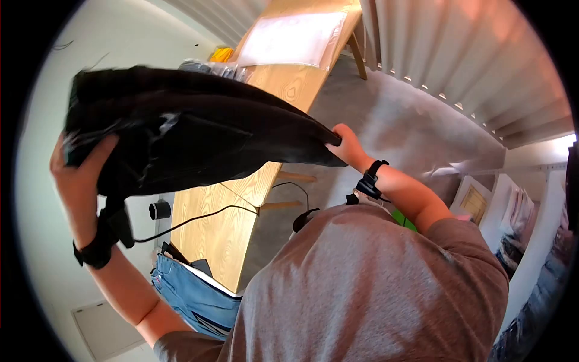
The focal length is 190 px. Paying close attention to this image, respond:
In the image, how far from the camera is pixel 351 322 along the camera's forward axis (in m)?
0.131

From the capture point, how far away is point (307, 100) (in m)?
0.647

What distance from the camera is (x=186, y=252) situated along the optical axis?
917 mm

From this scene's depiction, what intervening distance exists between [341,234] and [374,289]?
0.091 meters

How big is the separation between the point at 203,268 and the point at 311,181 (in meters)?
0.978

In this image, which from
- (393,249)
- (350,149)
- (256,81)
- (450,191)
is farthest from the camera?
(450,191)

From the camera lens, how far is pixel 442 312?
9.5cm

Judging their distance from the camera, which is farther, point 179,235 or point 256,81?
point 179,235

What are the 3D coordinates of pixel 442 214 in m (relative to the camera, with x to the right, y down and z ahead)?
(0.276, 0.051, 0.278)

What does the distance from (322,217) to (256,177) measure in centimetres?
42.6

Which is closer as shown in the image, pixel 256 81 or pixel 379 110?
pixel 256 81

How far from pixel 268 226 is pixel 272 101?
1.403 m

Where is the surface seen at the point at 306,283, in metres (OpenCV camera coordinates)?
(0.008, 0.110, 0.196)

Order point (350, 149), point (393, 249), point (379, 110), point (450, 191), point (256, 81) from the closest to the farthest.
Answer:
point (393, 249) → point (350, 149) → point (256, 81) → point (450, 191) → point (379, 110)

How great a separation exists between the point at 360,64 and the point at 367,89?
0.722 ft

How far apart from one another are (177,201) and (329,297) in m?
1.070

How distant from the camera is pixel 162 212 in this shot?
77.46 inches

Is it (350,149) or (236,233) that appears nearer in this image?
(350,149)

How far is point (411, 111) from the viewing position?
44.96 inches

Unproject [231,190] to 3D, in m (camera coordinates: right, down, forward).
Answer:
(-0.296, 0.012, 0.779)

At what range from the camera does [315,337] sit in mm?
134

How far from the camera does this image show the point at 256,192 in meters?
0.729

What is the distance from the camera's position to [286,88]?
666 mm
